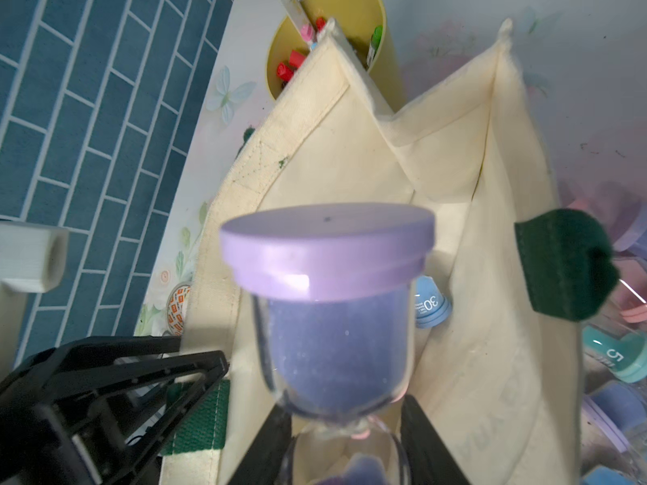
what is distance of the spot at (525, 143) to the camera
4.3 inches

Is it the spot at (295, 429) or the spot at (244, 30) that's closer to the camera?
the spot at (295, 429)

Does the spot at (360, 152) lie farther from the camera than the spot at (45, 340)?
no

What's the camera depth reading for the spot at (557, 221)?
3.8 inches

I'd like the distance from the camera to the spot at (71, 301).
19.6 inches

I need the actual distance from the spot at (295, 429) to the spot at (45, 340), not the on-screen one.
24.2 inches

how far apart the spot at (244, 30) and the spot at (360, 152)
20.1 inches

